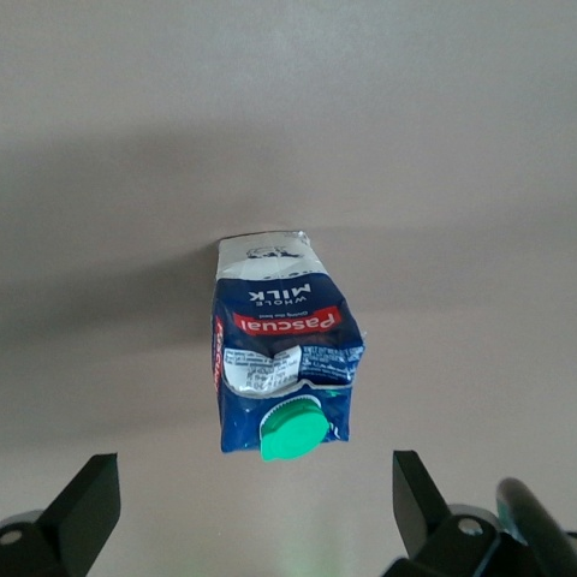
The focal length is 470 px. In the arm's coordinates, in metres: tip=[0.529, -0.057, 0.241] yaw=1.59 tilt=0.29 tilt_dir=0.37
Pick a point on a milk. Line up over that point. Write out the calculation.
Milk: pixel (284, 361)
Where the gripper would land: (250, 386)
Error right in the image ≈ 0.015 m
Error up in the image ≈ 0.011 m
Image right, in the arm's axes = (cos(yaw), sin(yaw)) = (cos(1.59), sin(1.59)) = (-0.019, 1.000)
Image up, in the arm's axes = (-sin(yaw), cos(yaw)) = (-1.000, -0.019)
Move = error right × image right + error up × image up = 0.015 × (-0.019, 1.000) + 0.011 × (-1.000, -0.019) = (-0.011, 0.015) m
New position = tip + move = (0.529, -0.057) + (-0.011, 0.015) = (0.518, -0.042) m
Distance to move = √((-0.011)² + 0.015²) = 0.019 m
Lined up already (within 0.02 m)? 0.019 < 0.02, so yes
